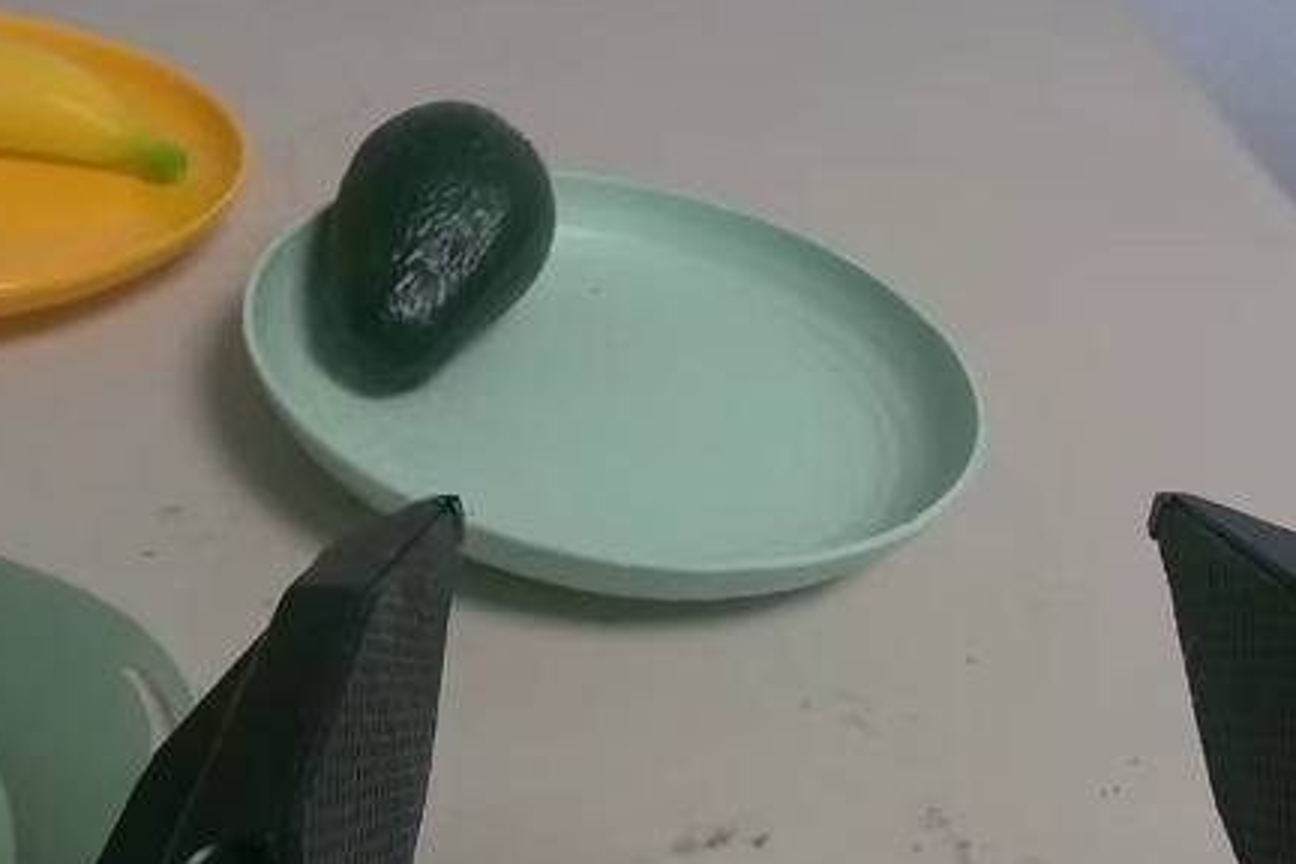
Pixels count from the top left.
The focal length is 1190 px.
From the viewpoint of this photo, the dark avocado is 27.9 centimeters away.
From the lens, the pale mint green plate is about 31.7 centimeters away.
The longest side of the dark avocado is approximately 7.5 centimeters.
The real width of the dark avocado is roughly 5.1 centimeters.
